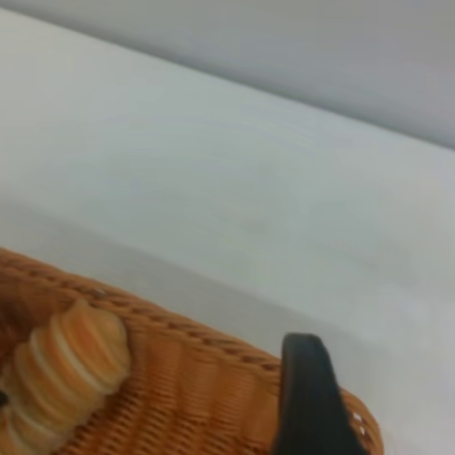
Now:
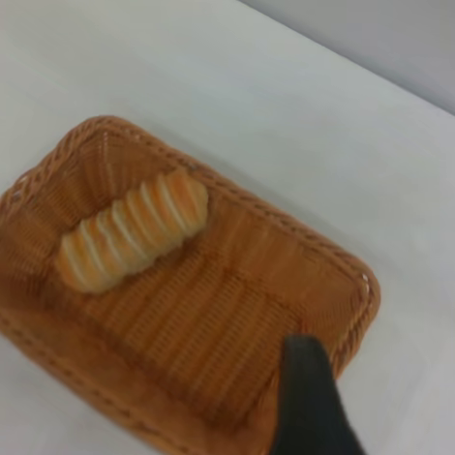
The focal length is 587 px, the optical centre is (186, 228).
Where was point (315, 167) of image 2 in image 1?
[266, 244]
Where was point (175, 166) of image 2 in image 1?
[74, 298]
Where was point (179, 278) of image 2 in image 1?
[115, 438]
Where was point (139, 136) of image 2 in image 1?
[19, 267]
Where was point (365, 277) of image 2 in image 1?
[357, 416]
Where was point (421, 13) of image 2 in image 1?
[354, 31]
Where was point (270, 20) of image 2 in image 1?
[181, 71]
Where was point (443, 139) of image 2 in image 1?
[416, 176]
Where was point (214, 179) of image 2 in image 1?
[129, 305]
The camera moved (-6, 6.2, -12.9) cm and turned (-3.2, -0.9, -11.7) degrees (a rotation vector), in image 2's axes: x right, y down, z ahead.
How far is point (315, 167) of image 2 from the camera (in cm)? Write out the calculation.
In image 1: (266, 244)
Lens distortion: small
With the camera's turn undone = (266, 244) rotated by (3.2, 0.9, 11.7) degrees = (274, 228)
Parallax in y = 228 - 167 = 61 px
Pixels from centre = 228 - 228 = 0 px
Depth = (focal length × move down - pixels from centre × move ahead) / parallax = (587 × 6.2 - 0 × (-12.9)) / 61 = (3639.4 - 0) / 61 = 3639.4 / 61 = 59.7 cm
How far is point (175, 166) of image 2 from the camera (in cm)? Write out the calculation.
In image 1: (74, 298)
Lens distortion: small
With the camera's turn undone = (74, 298) rotated by (3.2, 0.9, 11.7) degrees = (75, 242)
Parallax in x = 75 - 175 = -100 px
Pixels from centre = 75 - 186 = -111 px
Depth = (focal length × move right - pixels from centre × move ahead) / parallax = (587 × (-6) - (-111) × (-12.9)) / (-100) = (-3522 - 1431.9) / (-100) = -4953.9 / (-100) = 49.5 cm
